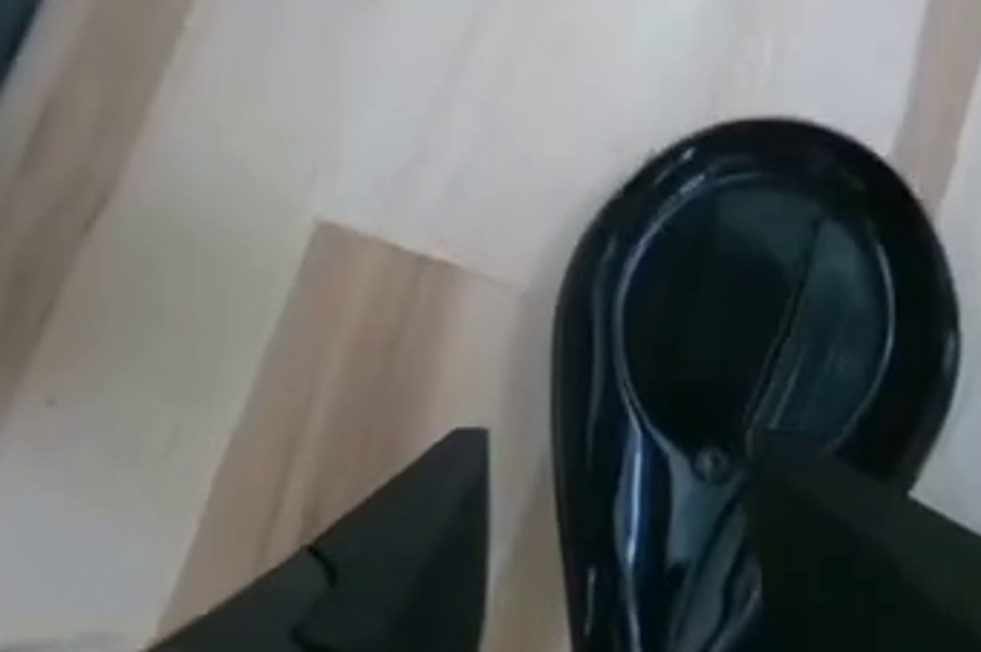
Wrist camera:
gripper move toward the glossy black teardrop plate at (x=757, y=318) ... 1.8 cm to the right, then 1.1 cm up, then 1.8 cm forward
